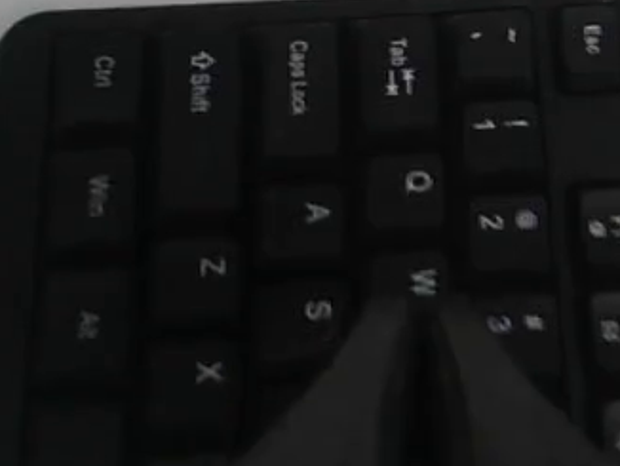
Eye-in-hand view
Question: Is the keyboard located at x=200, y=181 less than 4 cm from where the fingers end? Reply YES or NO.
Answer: NO

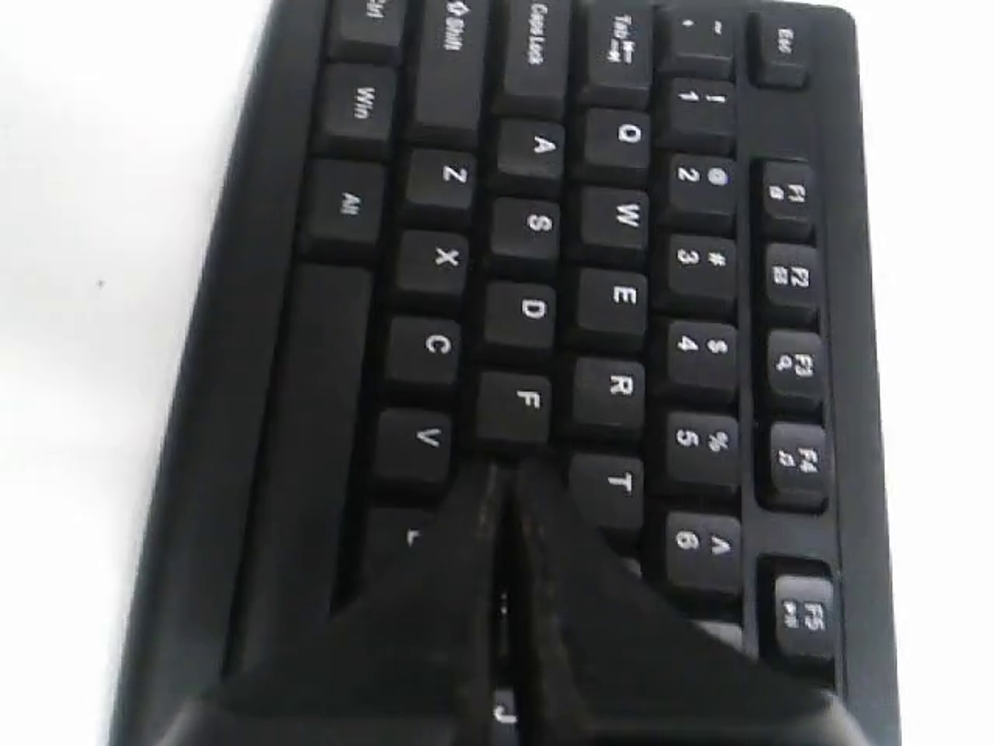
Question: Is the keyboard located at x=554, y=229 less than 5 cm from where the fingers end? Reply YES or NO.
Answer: NO

